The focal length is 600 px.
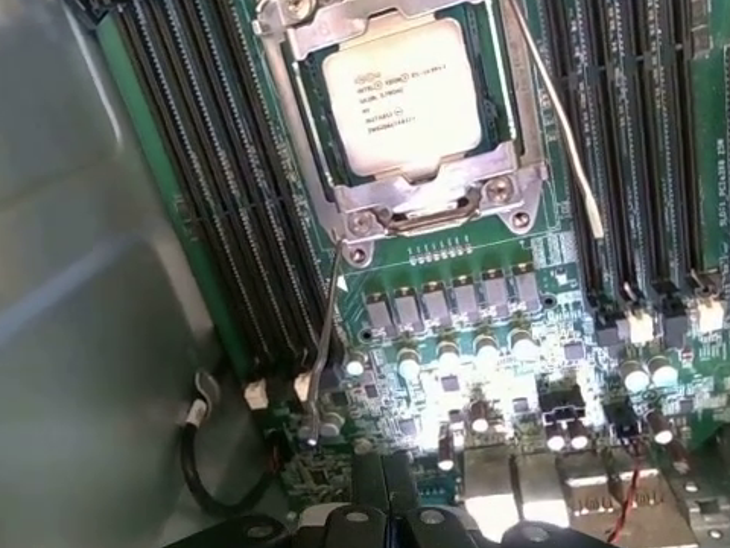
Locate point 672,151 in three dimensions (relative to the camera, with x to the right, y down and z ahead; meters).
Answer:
(0.094, -0.037, 0.188)

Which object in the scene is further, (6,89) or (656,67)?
(656,67)

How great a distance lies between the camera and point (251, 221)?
213mm

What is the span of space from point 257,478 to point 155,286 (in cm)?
9.1

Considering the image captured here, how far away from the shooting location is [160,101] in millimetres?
198

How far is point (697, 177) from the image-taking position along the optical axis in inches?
7.55

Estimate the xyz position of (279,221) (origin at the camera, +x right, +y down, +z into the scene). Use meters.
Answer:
(-0.031, -0.018, 0.213)

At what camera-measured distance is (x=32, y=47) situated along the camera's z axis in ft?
0.553

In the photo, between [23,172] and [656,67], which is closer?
[23,172]

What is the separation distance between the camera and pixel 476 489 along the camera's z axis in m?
0.224

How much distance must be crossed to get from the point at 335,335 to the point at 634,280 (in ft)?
0.349

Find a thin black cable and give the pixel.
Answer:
[192, 472]

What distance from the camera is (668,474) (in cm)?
22.5

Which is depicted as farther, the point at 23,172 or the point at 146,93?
the point at 146,93

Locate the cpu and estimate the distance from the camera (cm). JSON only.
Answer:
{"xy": [400, 95], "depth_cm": 18.6}

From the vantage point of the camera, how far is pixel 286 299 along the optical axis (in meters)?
0.224

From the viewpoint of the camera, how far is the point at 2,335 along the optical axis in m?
0.136

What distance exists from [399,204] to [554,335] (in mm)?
76

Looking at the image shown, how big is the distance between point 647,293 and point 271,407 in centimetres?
14.9
